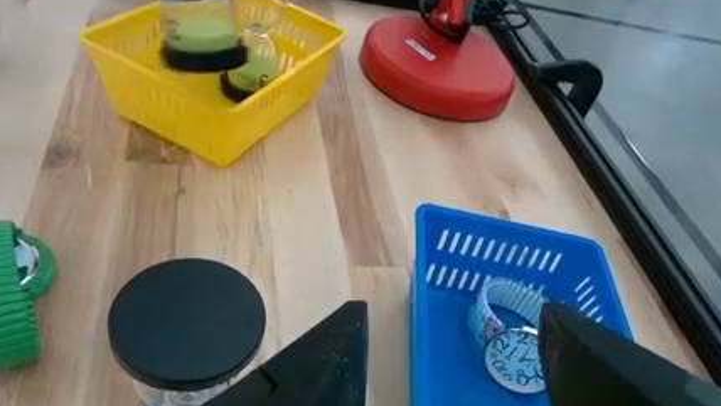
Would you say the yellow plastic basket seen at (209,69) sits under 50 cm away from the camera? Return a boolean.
True

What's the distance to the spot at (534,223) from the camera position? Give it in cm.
~40.1 cm.

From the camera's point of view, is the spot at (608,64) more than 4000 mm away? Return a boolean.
False

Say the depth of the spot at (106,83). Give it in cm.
~36.4 cm.

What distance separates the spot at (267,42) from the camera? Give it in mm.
~411 mm.

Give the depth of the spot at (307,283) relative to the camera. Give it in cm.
~31.6 cm.

